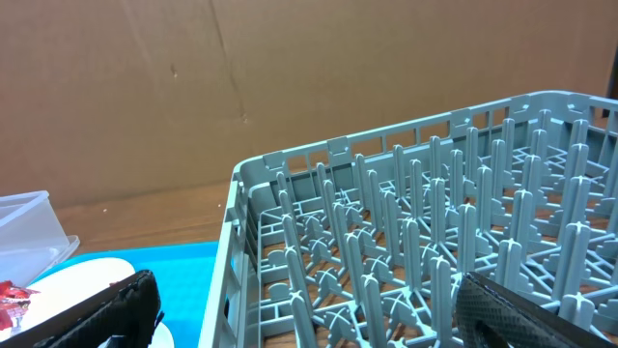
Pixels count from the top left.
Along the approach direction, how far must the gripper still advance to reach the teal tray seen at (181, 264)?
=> approx. 26.1 cm
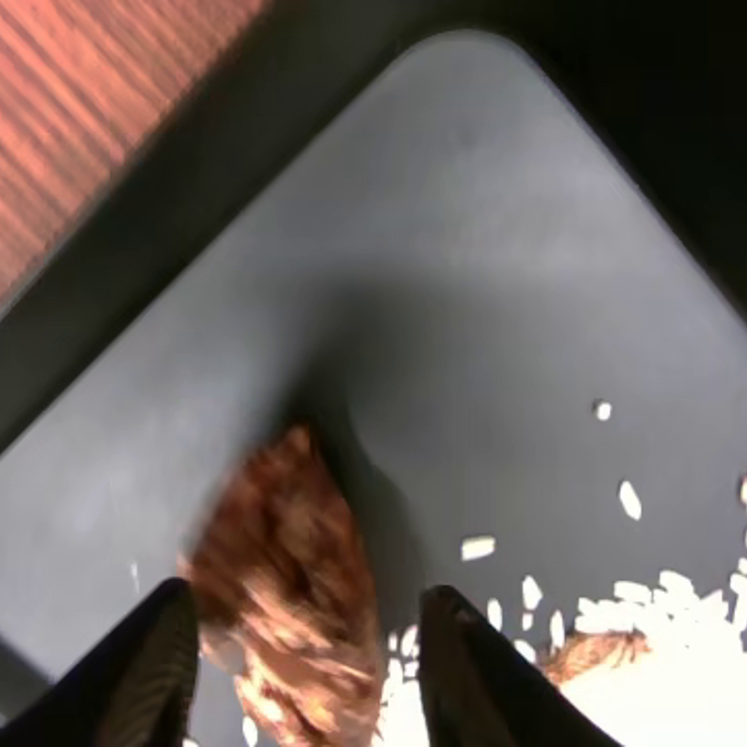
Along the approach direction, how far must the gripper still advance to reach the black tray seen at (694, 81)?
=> approx. 3.6 cm
